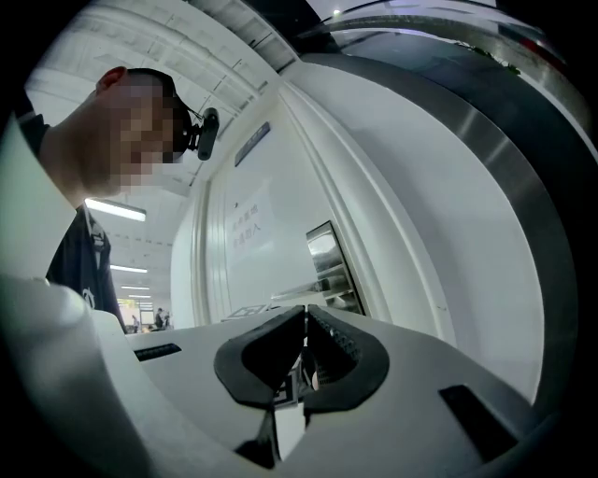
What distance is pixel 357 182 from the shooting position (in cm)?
23.5

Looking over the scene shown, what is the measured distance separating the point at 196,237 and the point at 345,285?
90.7 centimetres

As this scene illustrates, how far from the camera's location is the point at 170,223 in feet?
5.844

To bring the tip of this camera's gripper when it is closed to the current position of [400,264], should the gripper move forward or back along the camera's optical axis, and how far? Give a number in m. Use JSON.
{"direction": "forward", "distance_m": 0.070}

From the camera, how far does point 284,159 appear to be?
0.447m

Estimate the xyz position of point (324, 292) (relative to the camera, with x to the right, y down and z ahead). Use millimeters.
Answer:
(46, 113, 273)

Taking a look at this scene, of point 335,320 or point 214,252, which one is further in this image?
point 214,252

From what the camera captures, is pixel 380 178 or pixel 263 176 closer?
pixel 380 178

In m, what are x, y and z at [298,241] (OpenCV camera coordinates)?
(-0.009, 0.010, 0.348)

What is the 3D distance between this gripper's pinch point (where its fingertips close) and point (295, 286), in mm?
233

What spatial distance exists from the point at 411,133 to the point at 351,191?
0.180 m

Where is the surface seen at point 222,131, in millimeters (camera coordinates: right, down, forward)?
(-732, -981, 1021)

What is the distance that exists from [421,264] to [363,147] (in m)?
0.250

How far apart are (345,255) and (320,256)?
54 millimetres

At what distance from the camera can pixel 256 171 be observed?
21.29 inches

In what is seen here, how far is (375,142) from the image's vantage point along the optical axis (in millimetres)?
243

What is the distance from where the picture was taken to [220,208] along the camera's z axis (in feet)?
2.295

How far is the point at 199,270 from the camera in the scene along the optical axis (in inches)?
26.98

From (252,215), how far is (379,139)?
44.2 centimetres

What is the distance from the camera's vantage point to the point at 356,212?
23.7 cm

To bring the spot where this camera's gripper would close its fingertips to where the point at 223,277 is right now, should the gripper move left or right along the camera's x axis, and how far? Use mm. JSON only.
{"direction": "left", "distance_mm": 331}

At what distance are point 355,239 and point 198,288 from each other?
82.9cm

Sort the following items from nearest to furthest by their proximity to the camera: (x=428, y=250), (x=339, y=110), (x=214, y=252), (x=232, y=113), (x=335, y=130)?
(x=428, y=250) < (x=335, y=130) < (x=339, y=110) < (x=214, y=252) < (x=232, y=113)

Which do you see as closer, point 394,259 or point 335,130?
point 394,259

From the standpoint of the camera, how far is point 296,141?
0.429 m

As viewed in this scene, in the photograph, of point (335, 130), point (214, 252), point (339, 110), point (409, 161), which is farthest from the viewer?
point (214, 252)

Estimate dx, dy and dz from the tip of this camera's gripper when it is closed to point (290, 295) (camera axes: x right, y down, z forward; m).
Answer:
(-0.016, 0.058, 0.149)
